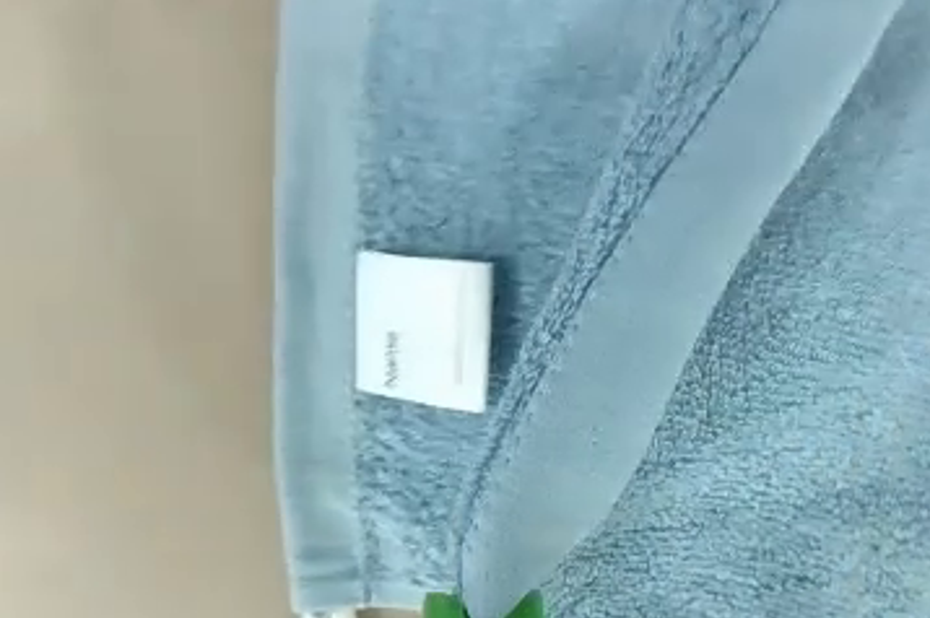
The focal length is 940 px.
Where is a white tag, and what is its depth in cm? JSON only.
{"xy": [422, 307], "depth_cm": 19.7}
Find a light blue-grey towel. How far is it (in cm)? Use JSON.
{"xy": [796, 74], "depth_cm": 16.5}
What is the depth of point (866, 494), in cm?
19.4
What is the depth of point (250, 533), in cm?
22.6
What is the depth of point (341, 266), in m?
0.20
